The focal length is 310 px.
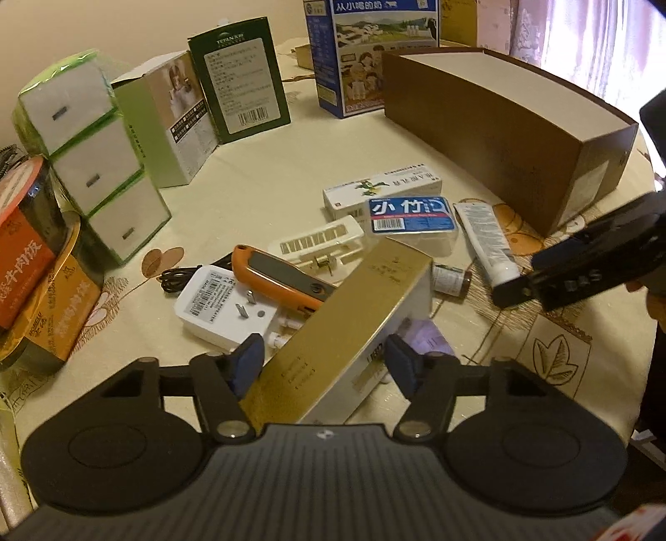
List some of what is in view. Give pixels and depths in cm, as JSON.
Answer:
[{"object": "white plug", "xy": [225, 308], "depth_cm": 23.1}]

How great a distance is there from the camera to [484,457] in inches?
1.83

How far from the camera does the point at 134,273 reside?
31.7cm

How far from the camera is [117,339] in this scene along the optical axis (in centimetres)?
26.1

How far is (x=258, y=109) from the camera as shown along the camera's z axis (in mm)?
467

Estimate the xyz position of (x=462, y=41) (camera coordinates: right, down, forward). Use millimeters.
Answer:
(556, -893, 920)

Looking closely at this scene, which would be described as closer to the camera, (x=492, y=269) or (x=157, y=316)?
(x=492, y=269)

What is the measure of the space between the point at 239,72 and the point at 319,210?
28.4cm

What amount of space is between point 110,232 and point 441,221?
355 millimetres

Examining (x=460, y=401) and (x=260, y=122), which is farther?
(x=260, y=122)

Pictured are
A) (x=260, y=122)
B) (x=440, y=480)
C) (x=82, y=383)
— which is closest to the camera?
(x=440, y=480)

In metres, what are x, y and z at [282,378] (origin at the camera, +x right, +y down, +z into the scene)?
(-0.020, 0.055, 0.142)

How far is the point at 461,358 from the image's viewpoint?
0.689 ft

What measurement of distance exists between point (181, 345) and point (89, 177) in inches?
8.09

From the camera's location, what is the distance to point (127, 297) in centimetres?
29.5

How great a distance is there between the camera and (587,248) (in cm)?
12.8

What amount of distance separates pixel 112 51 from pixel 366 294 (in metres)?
1.116

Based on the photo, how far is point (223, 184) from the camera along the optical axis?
0.404m
